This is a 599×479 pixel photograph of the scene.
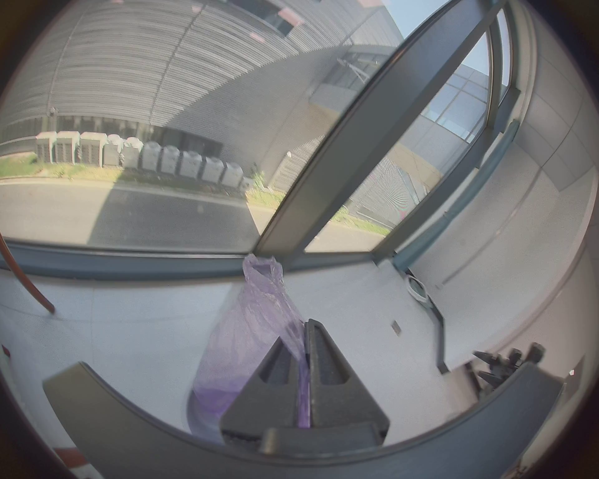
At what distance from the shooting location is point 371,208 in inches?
38.64

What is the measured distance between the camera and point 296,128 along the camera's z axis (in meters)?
0.393

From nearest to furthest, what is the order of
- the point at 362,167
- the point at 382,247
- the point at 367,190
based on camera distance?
the point at 362,167
the point at 367,190
the point at 382,247

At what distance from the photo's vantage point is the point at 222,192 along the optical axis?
1.458 ft

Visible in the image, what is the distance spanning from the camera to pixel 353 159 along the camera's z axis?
389 mm

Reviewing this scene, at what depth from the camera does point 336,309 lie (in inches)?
33.81

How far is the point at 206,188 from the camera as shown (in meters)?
0.410

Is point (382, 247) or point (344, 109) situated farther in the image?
point (382, 247)

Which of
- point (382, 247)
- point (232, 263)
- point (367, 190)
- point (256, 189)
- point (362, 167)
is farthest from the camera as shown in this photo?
point (382, 247)

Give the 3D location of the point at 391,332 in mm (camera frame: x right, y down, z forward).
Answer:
(670, 676, 986)

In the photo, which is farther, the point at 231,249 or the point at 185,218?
the point at 231,249

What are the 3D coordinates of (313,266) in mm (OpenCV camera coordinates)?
(84, 159, 978)

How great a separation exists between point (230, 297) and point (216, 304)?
6.4 centimetres

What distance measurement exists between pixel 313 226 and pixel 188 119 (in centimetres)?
42.5

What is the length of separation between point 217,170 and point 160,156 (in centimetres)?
15.0

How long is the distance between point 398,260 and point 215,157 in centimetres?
240.0

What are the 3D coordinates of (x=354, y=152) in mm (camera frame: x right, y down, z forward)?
(147, -231, 387)

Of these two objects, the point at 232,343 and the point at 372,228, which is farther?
the point at 372,228

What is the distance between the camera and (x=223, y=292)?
575 mm

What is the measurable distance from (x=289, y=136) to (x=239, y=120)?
0.146 metres

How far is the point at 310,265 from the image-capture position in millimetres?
956

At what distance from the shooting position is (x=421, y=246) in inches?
72.76

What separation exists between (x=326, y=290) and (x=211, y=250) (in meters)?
0.666
